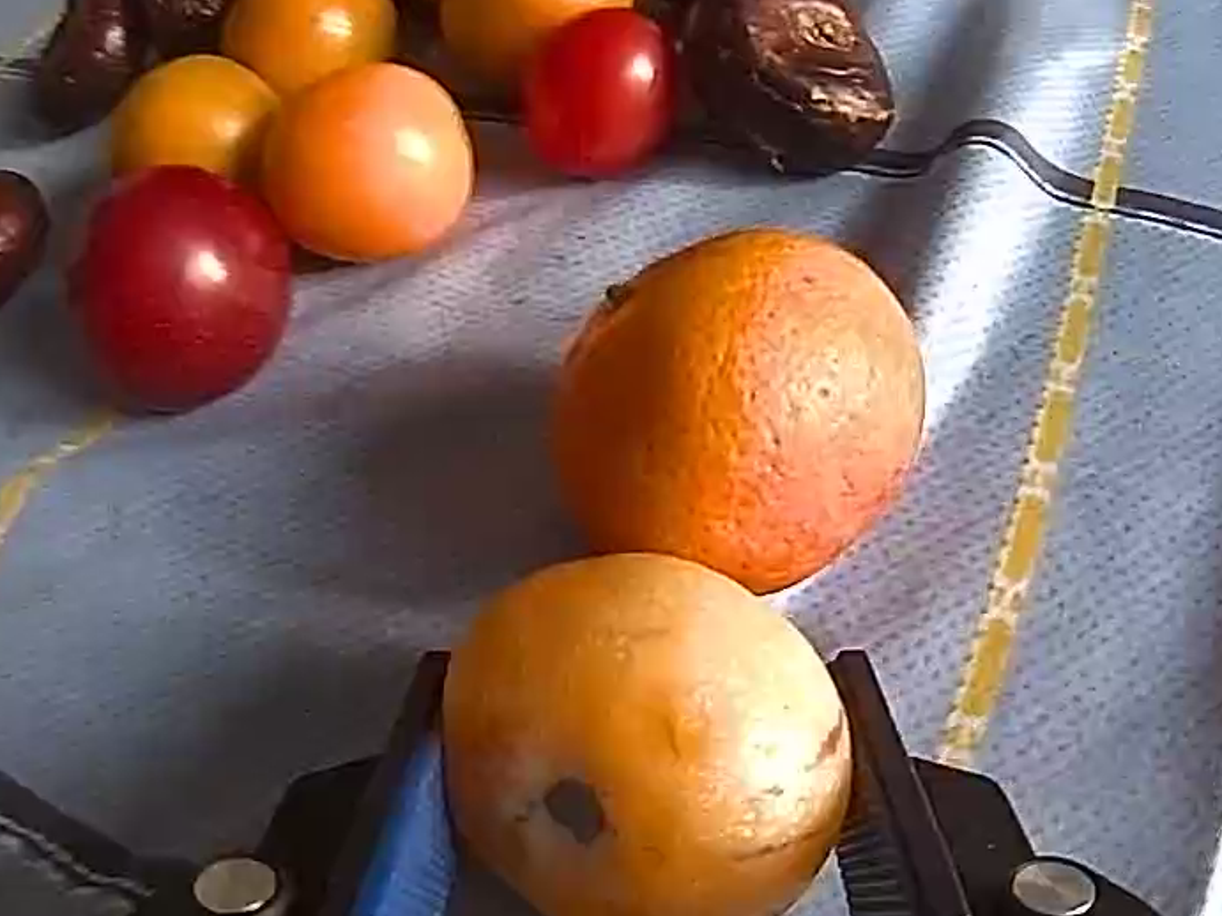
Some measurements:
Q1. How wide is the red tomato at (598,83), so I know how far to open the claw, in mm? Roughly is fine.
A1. About 27 mm across.

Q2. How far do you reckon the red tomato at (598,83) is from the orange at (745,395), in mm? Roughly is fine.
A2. Around 89 mm.

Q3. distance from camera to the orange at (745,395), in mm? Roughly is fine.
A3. 119 mm or so.

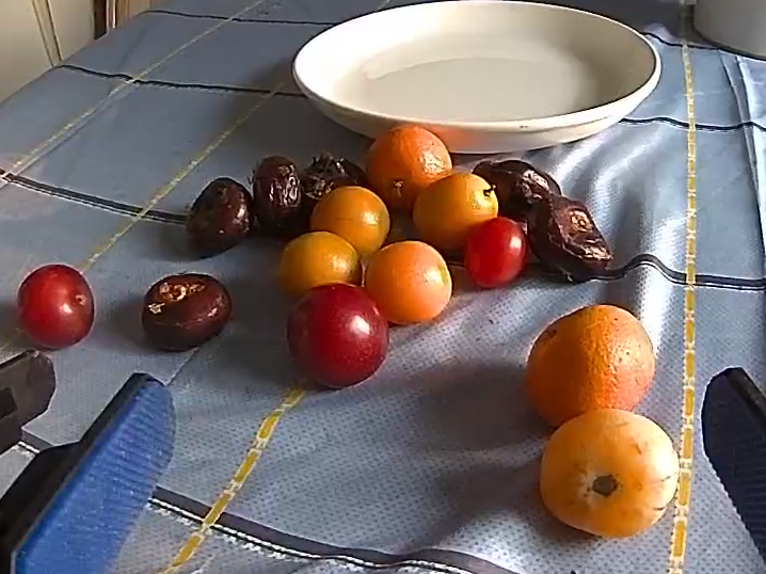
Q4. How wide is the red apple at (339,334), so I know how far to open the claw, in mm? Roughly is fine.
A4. About 38 mm across.

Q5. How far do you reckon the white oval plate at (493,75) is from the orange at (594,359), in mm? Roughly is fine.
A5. Around 312 mm.

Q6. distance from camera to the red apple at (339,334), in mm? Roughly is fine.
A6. 239 mm or so.

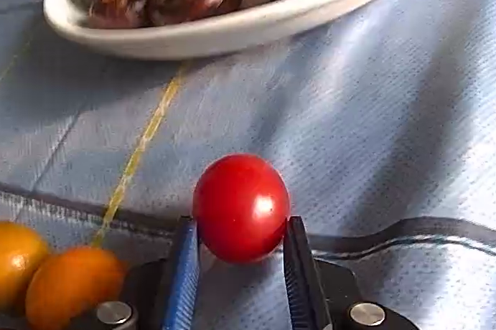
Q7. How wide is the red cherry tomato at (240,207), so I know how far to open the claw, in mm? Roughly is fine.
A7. About 27 mm across.

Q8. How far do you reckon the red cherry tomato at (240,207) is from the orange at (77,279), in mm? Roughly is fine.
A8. Around 52 mm.

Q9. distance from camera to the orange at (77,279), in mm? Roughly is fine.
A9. 115 mm or so.

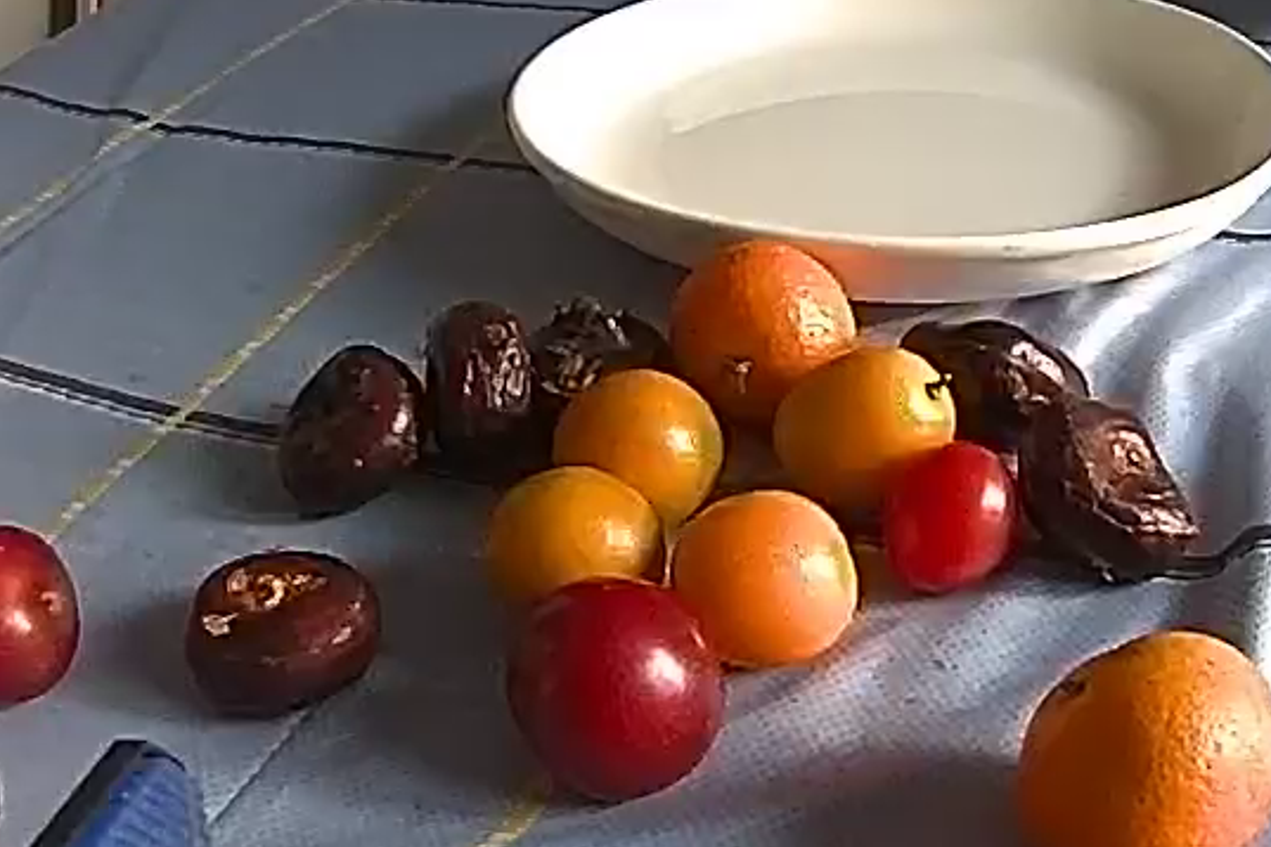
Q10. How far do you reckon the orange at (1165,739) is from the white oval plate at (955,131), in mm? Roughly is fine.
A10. Around 313 mm.

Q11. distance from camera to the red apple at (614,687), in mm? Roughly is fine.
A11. 249 mm or so.

